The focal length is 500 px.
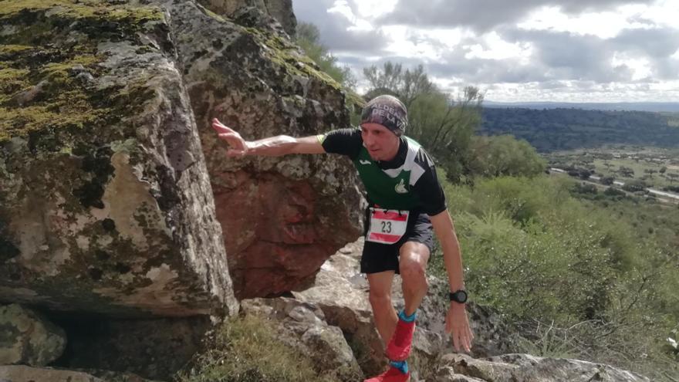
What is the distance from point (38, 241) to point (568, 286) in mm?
15104

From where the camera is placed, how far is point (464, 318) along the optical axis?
4.62m

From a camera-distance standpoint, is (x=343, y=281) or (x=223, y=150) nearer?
(x=223, y=150)

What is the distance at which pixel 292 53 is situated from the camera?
8242 mm

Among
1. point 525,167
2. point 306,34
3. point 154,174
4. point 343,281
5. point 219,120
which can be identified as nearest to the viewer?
point 154,174

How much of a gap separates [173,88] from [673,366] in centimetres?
864

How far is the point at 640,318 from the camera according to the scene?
1490 centimetres

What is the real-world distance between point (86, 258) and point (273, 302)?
8.53ft

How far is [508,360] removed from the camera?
18.3 ft

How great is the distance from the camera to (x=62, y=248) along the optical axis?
3.69 meters

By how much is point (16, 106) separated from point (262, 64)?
332 cm

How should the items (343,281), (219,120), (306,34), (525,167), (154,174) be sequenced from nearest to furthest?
(154,174), (219,120), (343,281), (306,34), (525,167)

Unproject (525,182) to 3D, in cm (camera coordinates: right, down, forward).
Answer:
(1434, -65, 3844)

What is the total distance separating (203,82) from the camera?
6.33 metres

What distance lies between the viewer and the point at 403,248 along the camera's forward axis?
4812 mm

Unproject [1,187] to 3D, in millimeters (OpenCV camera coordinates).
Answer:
(-2410, -22, 3566)

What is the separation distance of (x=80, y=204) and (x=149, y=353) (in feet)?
5.72

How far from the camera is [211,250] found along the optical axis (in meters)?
4.76

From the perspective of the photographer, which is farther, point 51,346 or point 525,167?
point 525,167

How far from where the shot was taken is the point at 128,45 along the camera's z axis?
4719 millimetres

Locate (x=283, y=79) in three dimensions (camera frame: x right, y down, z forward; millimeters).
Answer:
(-789, -1567, 7047)

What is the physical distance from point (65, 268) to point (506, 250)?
15.5m

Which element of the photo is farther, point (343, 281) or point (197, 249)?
point (343, 281)
